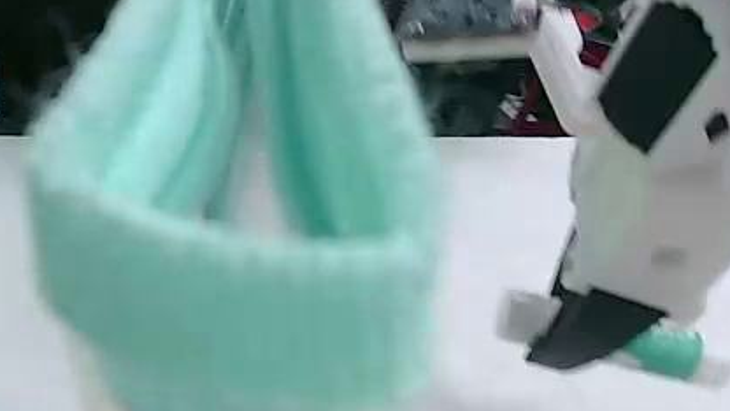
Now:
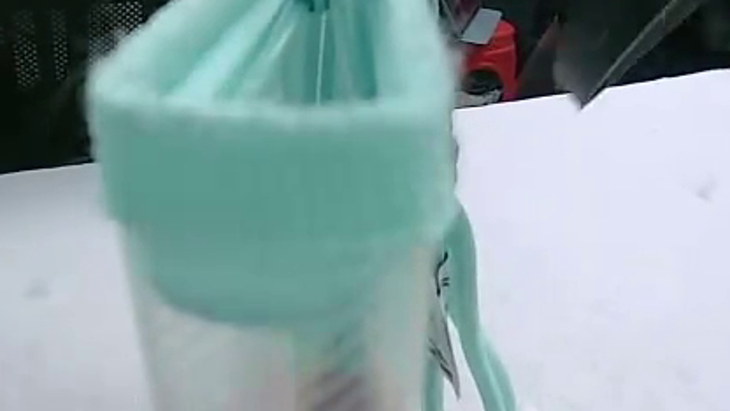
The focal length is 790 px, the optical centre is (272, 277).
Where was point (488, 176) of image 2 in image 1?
hidden
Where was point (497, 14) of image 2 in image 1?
hidden
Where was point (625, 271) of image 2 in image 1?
out of view
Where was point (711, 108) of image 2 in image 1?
out of view
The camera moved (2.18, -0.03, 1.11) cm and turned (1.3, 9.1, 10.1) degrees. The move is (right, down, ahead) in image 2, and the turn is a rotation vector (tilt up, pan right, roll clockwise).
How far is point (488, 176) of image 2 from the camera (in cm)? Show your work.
In image 1: hidden, so can't triangulate
Depth ≈ 51.3 cm
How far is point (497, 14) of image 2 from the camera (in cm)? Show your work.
In image 1: hidden, so can't triangulate
Depth ≈ 183.4 cm
